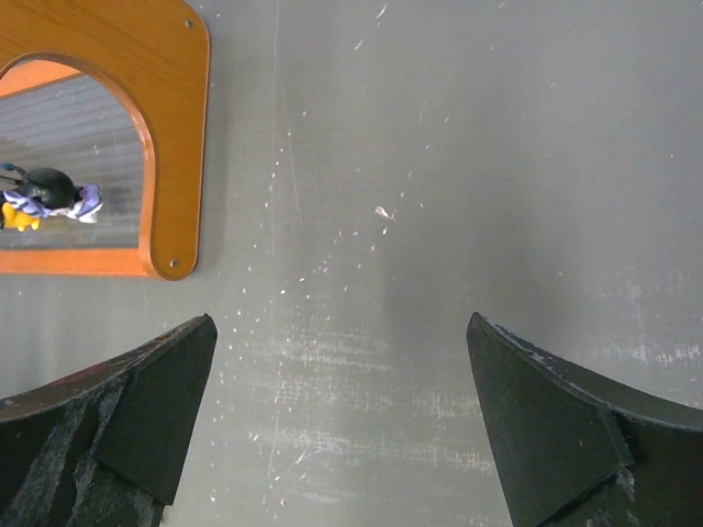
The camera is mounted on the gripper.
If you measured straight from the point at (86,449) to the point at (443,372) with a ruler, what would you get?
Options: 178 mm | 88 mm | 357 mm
178 mm
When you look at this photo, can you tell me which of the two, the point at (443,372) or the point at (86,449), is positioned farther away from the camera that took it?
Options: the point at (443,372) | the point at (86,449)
the point at (443,372)
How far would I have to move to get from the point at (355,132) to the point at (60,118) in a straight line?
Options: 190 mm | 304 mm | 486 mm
304 mm
